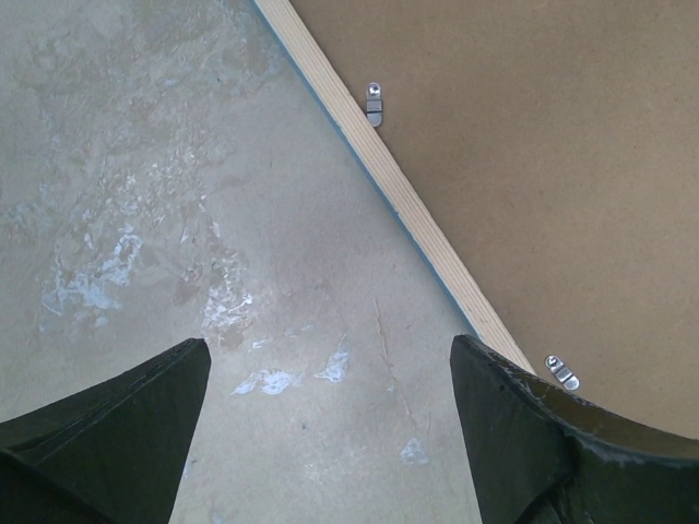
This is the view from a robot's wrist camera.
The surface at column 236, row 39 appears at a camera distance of 25.6 centimetres.
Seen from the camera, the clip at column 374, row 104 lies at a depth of 25.2 centimetres.
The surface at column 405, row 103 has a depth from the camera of 25.3 centimetres.
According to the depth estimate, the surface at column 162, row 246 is 26.5 centimetres from the camera.
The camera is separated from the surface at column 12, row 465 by 6.2 centimetres.
